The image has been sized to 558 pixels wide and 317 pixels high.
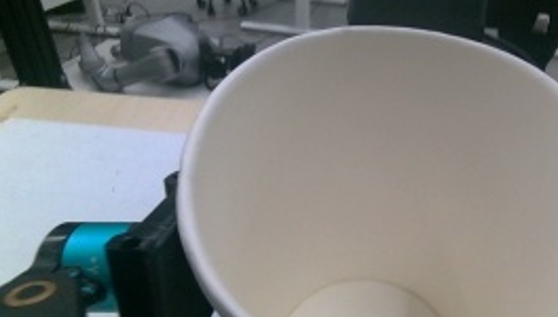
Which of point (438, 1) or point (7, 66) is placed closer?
point (438, 1)

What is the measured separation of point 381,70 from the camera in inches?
4.15

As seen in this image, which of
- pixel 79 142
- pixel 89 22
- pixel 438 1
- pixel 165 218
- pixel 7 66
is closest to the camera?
pixel 165 218

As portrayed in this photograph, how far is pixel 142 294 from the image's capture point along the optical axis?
75mm

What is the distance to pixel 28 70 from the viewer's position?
4.380ft

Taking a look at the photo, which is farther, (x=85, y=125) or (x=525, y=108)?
(x=85, y=125)

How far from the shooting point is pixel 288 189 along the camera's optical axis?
0.387 ft

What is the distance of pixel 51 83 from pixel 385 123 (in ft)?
4.64

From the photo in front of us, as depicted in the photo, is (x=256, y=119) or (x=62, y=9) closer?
(x=256, y=119)

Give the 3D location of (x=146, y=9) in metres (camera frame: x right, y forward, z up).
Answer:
(-0.805, 3.064, 0.925)

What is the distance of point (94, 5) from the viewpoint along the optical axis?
2.79 metres

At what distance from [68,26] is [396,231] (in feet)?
9.70

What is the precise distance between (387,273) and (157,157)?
0.38 meters

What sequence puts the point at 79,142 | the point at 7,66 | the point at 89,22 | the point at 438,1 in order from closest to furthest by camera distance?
1. the point at 438,1
2. the point at 79,142
3. the point at 7,66
4. the point at 89,22

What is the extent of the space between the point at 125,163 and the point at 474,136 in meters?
0.43

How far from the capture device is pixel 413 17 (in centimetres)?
12.8

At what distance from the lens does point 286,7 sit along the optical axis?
324.0 centimetres

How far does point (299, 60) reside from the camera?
9.8cm

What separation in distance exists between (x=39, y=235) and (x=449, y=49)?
0.39 m

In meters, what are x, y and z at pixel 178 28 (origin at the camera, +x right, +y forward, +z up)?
(-0.408, 2.033, 0.541)

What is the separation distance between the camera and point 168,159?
488 millimetres

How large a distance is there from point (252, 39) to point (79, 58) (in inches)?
35.47

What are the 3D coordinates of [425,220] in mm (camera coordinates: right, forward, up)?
(43, 129, -18)
